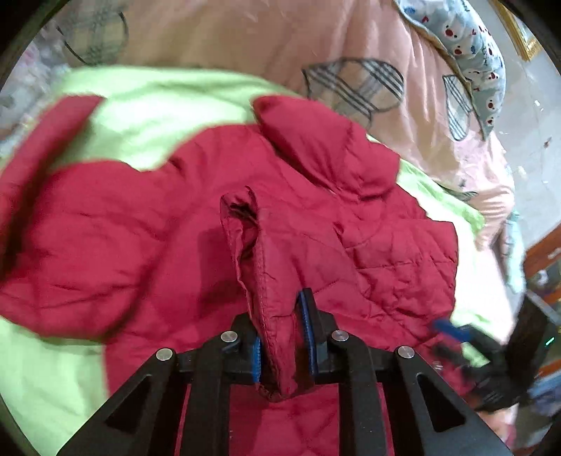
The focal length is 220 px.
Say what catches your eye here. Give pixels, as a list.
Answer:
- pink quilt (245,39)

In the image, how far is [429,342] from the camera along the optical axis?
196 mm

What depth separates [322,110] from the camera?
0.201m

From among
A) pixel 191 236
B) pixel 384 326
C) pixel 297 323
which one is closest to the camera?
pixel 297 323

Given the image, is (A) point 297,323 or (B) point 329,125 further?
(B) point 329,125

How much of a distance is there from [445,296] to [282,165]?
0.816 feet

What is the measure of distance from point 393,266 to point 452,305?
5.12 inches

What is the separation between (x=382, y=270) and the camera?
193 mm

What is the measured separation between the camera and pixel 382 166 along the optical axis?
230 millimetres

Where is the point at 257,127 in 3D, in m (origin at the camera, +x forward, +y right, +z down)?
(0.199, -0.025, -0.104)

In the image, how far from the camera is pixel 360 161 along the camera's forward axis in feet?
0.709

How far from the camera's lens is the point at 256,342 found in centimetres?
7.6

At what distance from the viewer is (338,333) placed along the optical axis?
0.074 meters

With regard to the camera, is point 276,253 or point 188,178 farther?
point 188,178

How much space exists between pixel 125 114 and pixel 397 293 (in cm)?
31.9

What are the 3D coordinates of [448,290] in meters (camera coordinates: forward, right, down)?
(0.209, 0.211, 0.074)

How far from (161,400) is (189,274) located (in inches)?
3.23

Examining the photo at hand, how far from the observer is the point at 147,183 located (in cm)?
13.7
